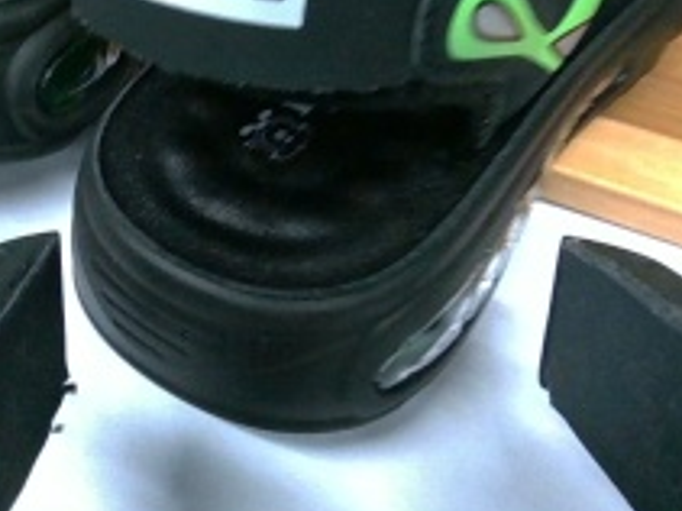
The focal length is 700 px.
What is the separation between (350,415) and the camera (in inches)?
4.20

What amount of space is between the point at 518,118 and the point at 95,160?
0.222ft

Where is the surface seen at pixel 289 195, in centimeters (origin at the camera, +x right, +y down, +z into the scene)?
(-0.8, -0.9, 10.4)

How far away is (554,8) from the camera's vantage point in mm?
98

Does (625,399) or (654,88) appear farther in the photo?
(654,88)

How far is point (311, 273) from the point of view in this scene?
97mm

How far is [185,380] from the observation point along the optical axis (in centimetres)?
10.2

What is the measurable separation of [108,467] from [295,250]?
0.05 meters

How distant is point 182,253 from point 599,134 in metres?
0.10

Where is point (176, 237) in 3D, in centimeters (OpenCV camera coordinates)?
(-2.4, -0.3, 9.8)

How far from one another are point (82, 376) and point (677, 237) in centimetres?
12.0

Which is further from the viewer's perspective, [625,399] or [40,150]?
[40,150]

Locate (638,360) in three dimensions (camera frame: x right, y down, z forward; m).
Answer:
(0.032, 0.012, 0.084)

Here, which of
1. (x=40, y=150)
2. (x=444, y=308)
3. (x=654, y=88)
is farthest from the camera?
(x=654, y=88)

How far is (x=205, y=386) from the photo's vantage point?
4.00 inches

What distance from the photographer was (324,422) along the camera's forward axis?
10.6cm

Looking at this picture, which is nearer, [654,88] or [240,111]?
[240,111]

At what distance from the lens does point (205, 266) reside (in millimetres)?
96

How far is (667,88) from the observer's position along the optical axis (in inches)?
6.79

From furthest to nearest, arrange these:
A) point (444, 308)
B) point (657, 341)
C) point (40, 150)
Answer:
point (40, 150), point (444, 308), point (657, 341)

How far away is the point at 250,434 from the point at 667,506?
6.5cm

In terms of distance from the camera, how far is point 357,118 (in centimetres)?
11.4
